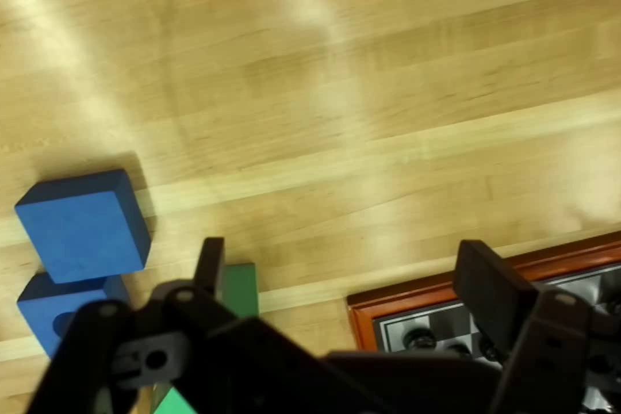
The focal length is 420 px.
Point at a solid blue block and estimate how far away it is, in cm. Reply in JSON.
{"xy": [80, 216], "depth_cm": 30.7}
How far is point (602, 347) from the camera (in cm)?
11.0
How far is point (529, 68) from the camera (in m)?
0.30
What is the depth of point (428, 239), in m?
0.38
